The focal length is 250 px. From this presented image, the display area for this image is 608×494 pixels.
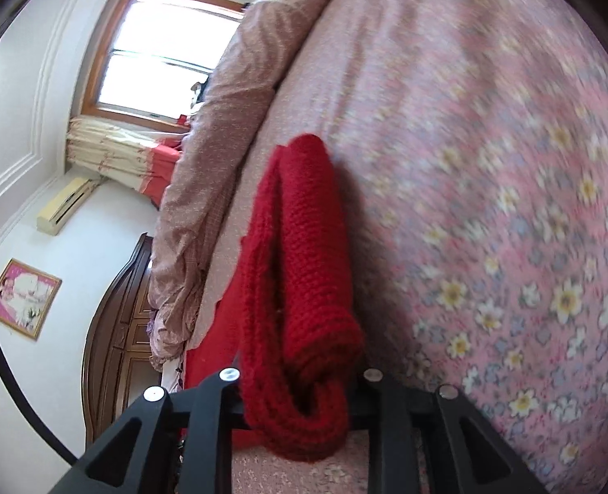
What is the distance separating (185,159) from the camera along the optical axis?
0.522m

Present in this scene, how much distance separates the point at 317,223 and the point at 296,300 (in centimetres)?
3.7

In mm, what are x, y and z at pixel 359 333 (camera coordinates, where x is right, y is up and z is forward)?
(18, -28, 77)

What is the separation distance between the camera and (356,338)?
0.245 ft

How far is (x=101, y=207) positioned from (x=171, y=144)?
100.8cm

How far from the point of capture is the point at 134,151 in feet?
6.670

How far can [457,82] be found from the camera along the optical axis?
81mm

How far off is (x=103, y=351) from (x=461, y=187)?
71.88 inches

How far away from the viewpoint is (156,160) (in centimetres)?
214.0

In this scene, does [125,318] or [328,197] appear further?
[125,318]

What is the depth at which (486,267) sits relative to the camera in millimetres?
65

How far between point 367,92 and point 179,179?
524mm

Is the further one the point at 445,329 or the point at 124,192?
the point at 124,192

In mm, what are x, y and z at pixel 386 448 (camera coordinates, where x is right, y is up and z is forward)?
(21, -49, 45)

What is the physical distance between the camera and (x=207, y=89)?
496 millimetres

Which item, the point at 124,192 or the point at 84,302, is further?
the point at 124,192

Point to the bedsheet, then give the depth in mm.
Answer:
(492, 188), 67 mm

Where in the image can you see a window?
[161, 53]

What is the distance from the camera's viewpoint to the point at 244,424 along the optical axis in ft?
0.208
